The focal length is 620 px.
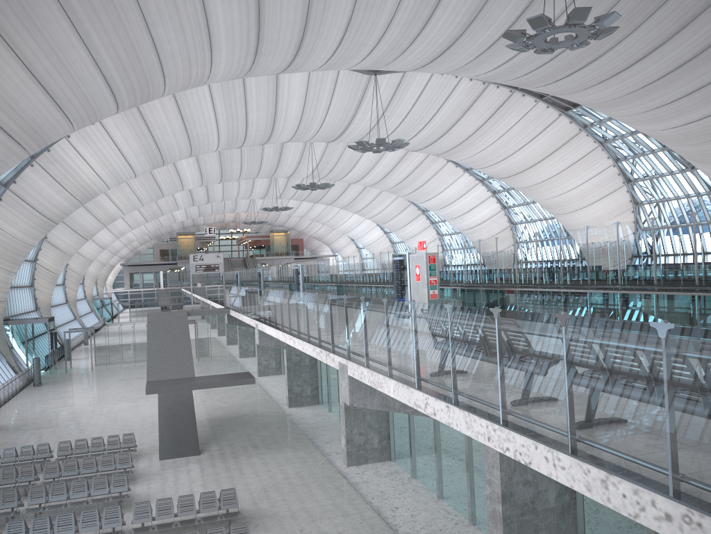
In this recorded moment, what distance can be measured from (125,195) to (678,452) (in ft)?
193

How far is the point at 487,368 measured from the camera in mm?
5743

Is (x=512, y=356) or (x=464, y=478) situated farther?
(x=464, y=478)

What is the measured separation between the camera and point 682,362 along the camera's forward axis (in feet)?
11.7

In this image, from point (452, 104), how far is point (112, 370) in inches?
1238

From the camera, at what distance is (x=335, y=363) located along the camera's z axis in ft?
35.9

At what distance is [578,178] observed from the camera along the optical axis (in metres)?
50.2

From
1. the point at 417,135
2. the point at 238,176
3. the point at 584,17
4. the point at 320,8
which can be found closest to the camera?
the point at 584,17

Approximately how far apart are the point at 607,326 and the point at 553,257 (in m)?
11.2

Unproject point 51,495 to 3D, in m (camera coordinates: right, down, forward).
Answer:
(-8.49, 6.36, 17.17)

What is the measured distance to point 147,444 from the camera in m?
24.2

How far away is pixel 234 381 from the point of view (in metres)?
21.1

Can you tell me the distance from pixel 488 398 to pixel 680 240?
294 inches

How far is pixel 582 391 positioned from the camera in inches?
175

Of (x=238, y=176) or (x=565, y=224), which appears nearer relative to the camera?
(x=565, y=224)

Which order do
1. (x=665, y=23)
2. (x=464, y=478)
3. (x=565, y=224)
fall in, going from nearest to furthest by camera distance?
(x=464, y=478)
(x=665, y=23)
(x=565, y=224)

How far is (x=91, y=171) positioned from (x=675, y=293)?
37671mm

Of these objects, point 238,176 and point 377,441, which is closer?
point 377,441

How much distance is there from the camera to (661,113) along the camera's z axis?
34.9m

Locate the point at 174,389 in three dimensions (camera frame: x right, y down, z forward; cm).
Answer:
(-602, 406, 2050)

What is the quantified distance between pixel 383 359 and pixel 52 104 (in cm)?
2025

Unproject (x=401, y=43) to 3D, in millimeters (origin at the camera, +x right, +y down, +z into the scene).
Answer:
(2159, -10439, 28793)

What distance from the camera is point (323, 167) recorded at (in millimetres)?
63909
